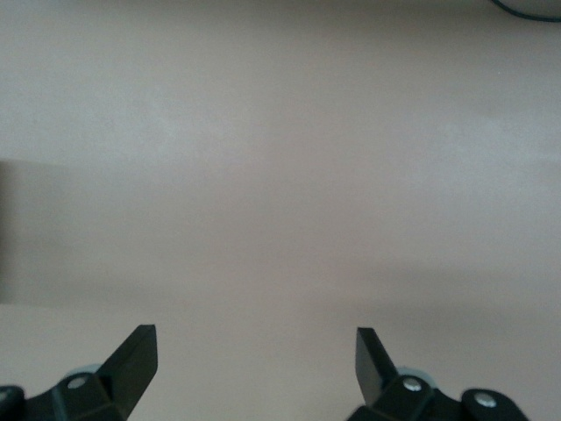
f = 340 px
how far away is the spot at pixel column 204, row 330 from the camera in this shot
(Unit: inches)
Depth: 23.4 inches.
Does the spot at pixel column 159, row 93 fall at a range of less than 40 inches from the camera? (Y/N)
Y
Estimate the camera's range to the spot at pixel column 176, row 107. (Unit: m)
0.563 meters.
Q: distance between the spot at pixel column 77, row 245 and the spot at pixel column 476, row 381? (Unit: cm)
Best guess: 73.8 centimeters.
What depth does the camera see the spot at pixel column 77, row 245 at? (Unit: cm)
Looks like 58.8 centimeters.
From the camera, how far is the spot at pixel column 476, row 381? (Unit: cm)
About 58.9 centimeters from the camera.
